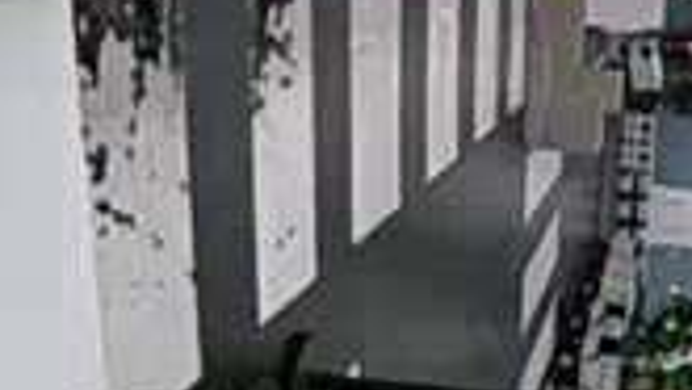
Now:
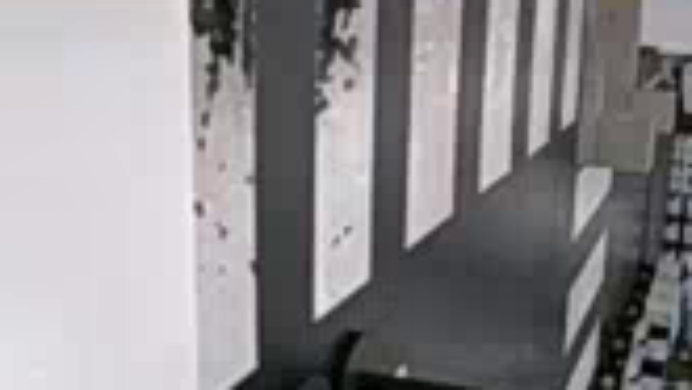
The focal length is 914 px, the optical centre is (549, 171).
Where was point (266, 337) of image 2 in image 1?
[210, 347]
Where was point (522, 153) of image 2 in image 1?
[469, 139]
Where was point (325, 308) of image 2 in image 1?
[270, 312]
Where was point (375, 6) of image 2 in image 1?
[309, 0]
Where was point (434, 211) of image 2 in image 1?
[380, 205]
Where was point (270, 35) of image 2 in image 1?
[200, 37]
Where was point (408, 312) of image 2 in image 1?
[359, 309]
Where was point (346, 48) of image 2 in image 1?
[280, 45]
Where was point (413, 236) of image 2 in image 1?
[359, 233]
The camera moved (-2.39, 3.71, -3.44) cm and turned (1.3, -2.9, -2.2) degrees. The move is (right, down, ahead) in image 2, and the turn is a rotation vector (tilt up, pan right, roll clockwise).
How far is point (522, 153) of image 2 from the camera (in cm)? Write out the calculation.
In image 1: (469, 139)
Lens distortion: small
With the camera's turn undone = (469, 139) rotated by (-1.3, 2.9, 2.2) degrees = (516, 158)
Parallax in x = 516 - 522 = -6 px, too small to triangulate
Estimated depth ≈ 506.5 cm
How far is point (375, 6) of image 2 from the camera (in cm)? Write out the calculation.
In image 1: (309, 0)
Lens distortion: small
With the camera's turn undone = (309, 0) rotated by (-1.3, 2.9, 2.2) degrees = (365, 15)
Parallax in x = 365 - 375 = -10 px
Pixels from centre = 365 - 549 = -184 px
Depth = (focal length * move right - pixels from centre * move ahead) / parallax = (914 * (-2.39) - (-184) * (-3.44)) / (-10) = (-2184.46 - 632.96) / (-10) = -2817.42 / (-10) = 281.7 cm
